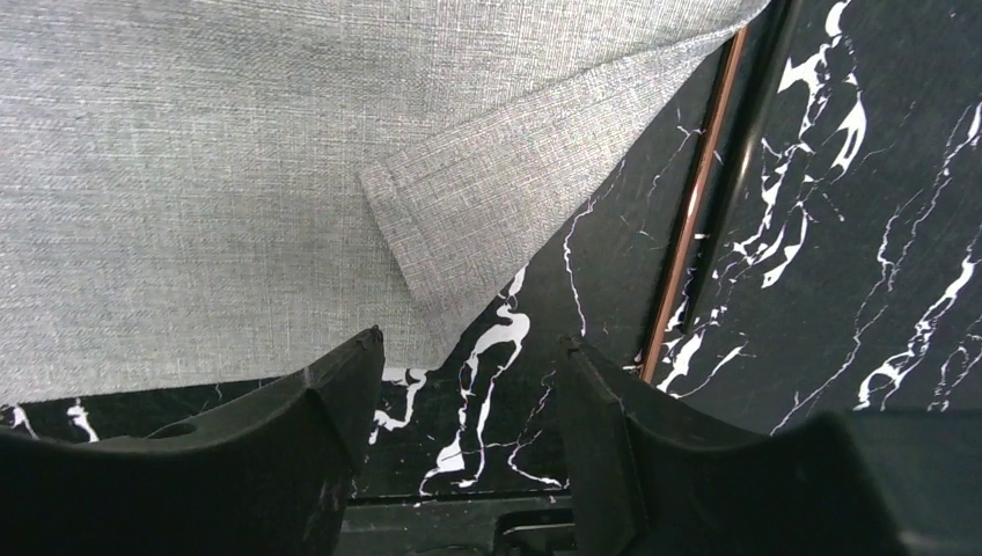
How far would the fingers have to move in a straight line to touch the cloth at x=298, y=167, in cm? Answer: My estimate: 7.5 centimetres.
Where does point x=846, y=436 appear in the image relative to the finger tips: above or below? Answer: In the image, point x=846, y=436 is below the finger tips.
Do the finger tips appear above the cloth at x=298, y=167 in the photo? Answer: No.
